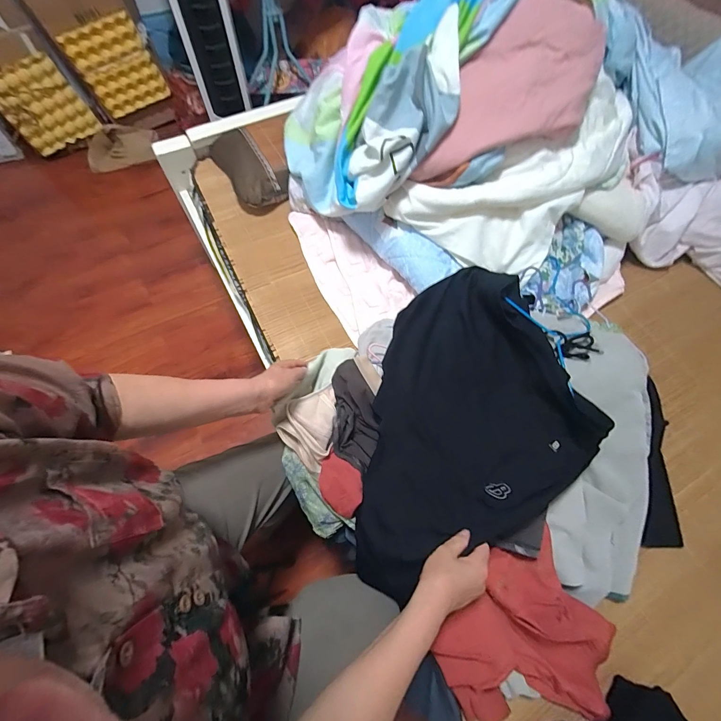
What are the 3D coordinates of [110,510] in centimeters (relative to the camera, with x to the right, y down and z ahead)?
(-18.3, 11.0, 25.5)

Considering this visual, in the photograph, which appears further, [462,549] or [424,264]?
[424,264]

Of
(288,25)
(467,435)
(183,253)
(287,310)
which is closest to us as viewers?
(467,435)

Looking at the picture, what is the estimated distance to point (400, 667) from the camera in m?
0.371

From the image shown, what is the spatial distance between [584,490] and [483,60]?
0.829 metres

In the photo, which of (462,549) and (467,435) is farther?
(467,435)

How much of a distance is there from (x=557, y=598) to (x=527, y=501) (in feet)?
0.547

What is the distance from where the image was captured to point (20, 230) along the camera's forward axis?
4.707 ft

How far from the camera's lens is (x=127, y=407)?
41.5cm

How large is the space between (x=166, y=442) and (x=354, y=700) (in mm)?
926

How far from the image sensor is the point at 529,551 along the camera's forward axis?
53.7 cm

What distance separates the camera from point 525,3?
26.29 inches

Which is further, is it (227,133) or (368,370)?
(227,133)

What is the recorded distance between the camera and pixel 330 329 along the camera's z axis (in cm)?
81.1

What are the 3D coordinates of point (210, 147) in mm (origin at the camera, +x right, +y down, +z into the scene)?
(-430, -610, 996)

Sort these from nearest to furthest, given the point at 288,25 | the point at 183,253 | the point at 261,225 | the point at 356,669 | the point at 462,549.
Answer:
the point at 356,669 → the point at 462,549 → the point at 261,225 → the point at 183,253 → the point at 288,25

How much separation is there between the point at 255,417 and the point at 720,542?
1128mm

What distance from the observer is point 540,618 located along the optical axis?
51.6 centimetres

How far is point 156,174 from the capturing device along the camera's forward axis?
5.188 feet

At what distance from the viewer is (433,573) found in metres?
0.438

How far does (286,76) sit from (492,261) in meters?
1.602

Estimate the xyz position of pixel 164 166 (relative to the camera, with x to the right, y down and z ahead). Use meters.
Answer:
(-0.573, -0.567, 1.017)

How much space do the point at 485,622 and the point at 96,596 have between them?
492 millimetres
